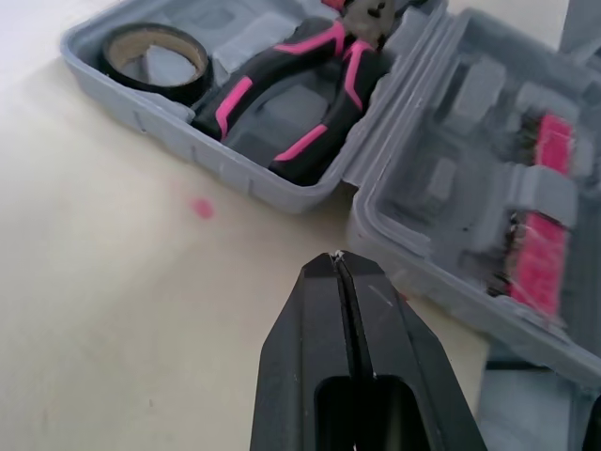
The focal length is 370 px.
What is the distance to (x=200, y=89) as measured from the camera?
15.0 centimetres

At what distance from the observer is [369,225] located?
0.13 m

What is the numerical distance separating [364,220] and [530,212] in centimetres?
7.7

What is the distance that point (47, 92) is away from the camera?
0.482 ft

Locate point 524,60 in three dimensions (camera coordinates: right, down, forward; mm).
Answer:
(131, -99, 216)

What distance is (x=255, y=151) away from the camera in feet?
0.49

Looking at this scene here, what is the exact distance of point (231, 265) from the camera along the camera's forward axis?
131 mm

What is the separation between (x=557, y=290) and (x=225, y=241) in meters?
0.12

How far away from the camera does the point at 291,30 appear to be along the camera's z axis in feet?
0.60

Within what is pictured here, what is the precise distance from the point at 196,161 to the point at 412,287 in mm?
94

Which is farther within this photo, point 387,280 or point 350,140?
point 350,140

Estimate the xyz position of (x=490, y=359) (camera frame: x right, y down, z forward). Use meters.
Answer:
(0.068, 0.048, 0.134)

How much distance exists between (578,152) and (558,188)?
0.05 meters

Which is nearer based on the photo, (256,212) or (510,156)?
(256,212)

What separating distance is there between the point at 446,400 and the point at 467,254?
4.10 inches

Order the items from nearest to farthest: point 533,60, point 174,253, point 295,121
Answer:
1. point 174,253
2. point 295,121
3. point 533,60

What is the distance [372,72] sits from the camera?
173 mm

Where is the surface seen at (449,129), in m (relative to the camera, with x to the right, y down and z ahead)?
(0.071, -0.048, 0.178)

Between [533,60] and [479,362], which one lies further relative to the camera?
[533,60]

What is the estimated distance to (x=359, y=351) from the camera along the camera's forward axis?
6.1cm

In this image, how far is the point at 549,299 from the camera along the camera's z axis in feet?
0.44

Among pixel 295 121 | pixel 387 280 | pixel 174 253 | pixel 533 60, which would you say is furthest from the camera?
pixel 533 60

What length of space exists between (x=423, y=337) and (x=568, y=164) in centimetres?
15.9
